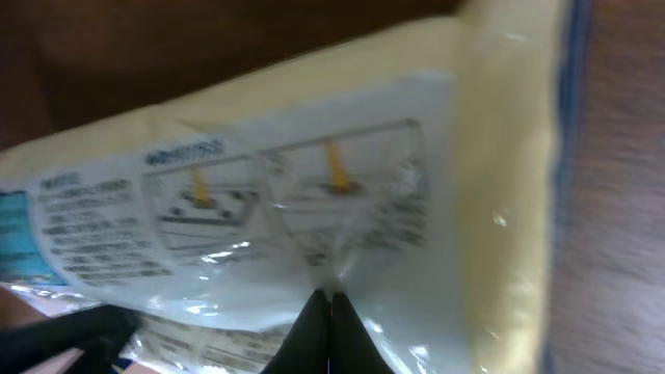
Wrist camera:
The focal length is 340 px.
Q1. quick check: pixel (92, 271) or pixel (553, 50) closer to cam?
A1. pixel (553, 50)

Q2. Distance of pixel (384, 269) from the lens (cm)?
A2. 8.9

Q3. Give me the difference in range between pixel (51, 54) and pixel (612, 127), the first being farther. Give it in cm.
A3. 6.4

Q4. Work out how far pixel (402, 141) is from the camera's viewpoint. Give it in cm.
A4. 7.4

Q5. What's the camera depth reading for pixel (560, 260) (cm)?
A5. 8.0

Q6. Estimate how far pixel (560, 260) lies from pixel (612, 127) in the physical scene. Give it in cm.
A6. 3.3

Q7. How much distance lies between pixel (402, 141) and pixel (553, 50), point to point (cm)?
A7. 3.3

